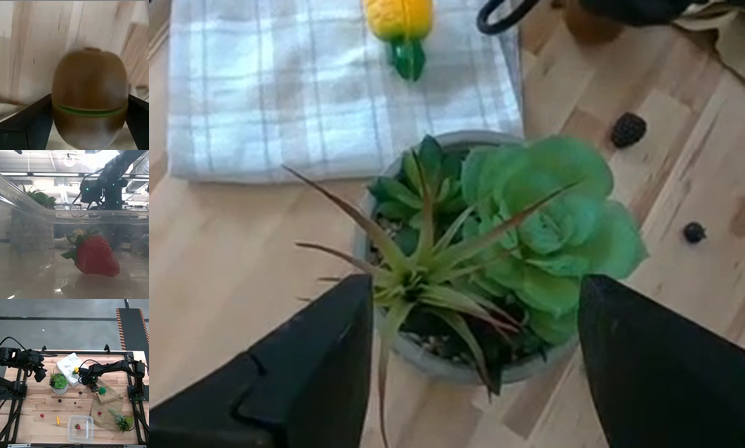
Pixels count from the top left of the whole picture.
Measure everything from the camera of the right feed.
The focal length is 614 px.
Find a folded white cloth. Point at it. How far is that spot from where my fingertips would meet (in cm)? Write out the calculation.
Where the fingertips would meet: at (488, 307), depth ≈ 11.0 cm
Folded white cloth: at (296, 63), depth ≈ 44.0 cm
Forward = object depth - fingertip depth = 44.0 - 11.0 = 33.0 cm
Right of the fingertips ≈ -10.7 cm
Down from the fingertips ≈ -11.7 cm
Total distance = sqrt(forward^2 + right^2 + down^2) = sqrt(33.0^2 + (-10.7)^2 + (-11.7)^2) = 36.6 cm
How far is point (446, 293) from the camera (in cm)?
24.7
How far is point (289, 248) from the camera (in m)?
0.429
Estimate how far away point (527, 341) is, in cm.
27.0
